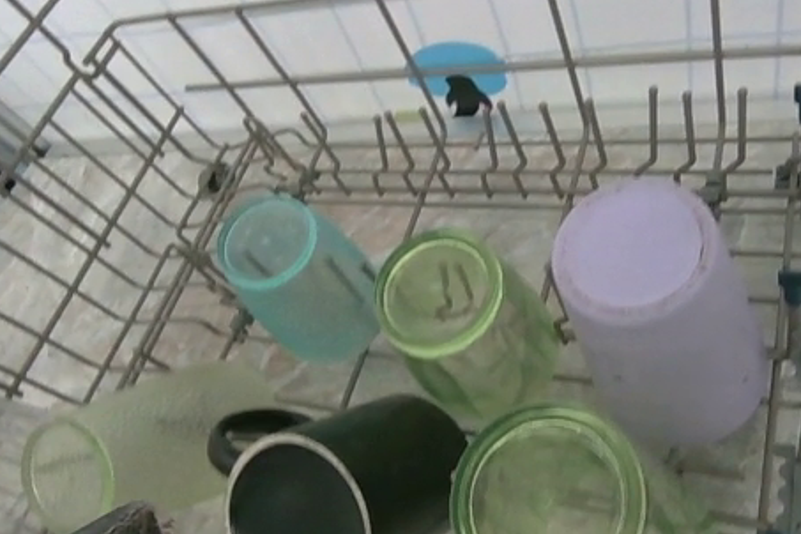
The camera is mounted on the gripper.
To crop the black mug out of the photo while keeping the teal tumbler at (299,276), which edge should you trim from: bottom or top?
bottom
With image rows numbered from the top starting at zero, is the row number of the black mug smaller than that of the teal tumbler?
no
